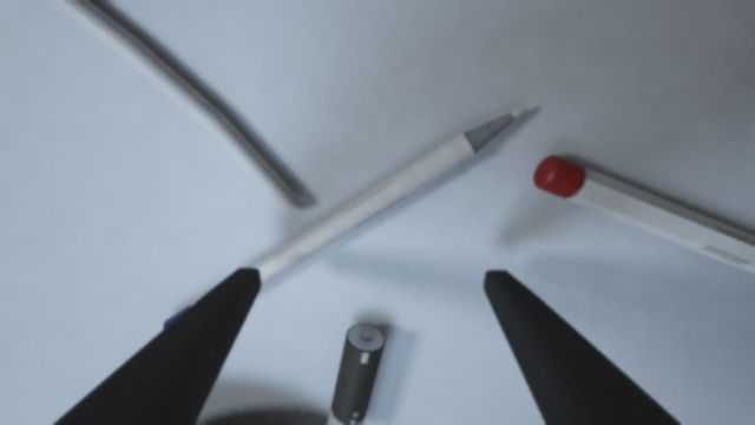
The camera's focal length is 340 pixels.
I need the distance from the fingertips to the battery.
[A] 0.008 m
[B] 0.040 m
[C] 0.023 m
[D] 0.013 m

B

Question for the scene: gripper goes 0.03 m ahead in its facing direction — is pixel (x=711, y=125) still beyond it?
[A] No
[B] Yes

A

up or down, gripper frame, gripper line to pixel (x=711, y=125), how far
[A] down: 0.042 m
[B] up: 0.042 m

B

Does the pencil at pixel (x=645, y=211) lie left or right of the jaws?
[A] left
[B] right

B

